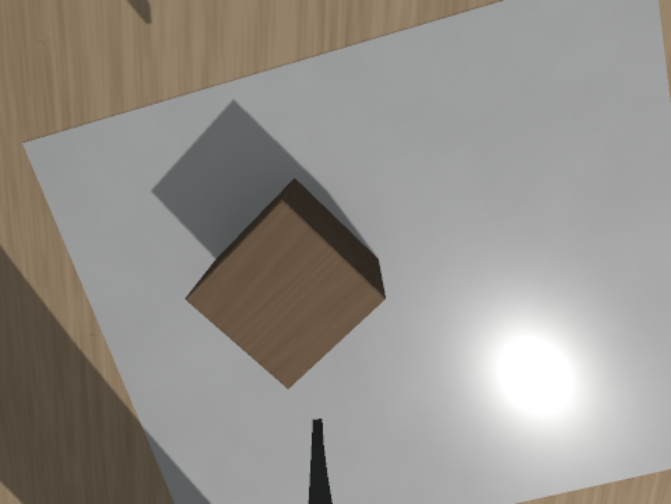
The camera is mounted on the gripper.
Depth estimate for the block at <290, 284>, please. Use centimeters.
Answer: 23
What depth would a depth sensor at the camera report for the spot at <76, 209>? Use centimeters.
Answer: 29
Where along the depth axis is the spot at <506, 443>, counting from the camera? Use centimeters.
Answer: 32
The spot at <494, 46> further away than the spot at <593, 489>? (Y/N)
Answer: N
